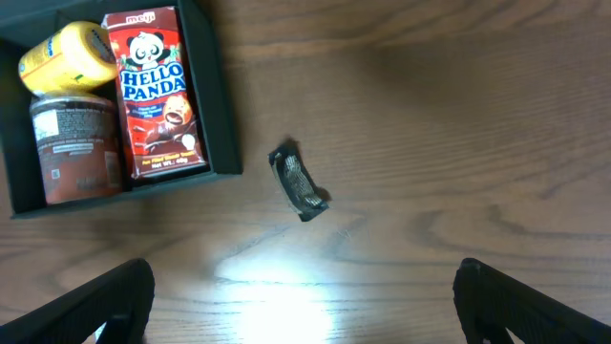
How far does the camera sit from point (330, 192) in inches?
about 13.1 inches
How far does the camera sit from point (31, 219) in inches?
about 14.4 inches
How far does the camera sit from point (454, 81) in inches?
about 12.7 inches
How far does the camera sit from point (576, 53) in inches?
about 12.3 inches
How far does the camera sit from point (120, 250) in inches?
about 13.9 inches
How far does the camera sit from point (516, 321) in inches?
about 2.8 inches
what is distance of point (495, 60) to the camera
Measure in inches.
about 12.6 inches
